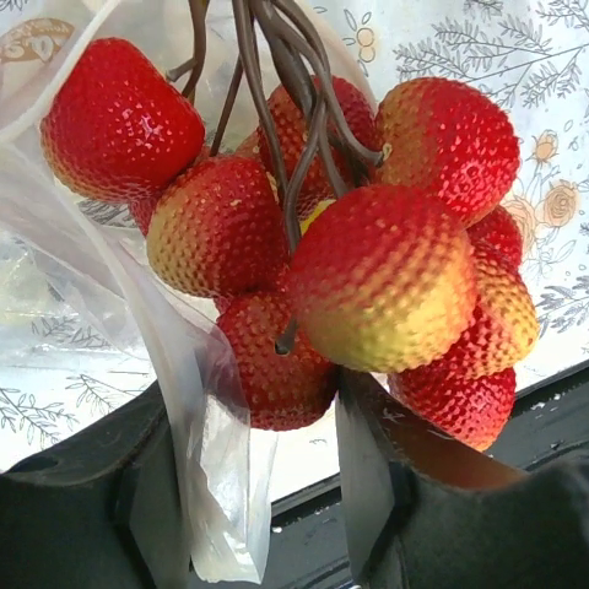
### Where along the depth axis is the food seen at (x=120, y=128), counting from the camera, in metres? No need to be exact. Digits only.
0.12

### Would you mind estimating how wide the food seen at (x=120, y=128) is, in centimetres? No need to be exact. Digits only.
4

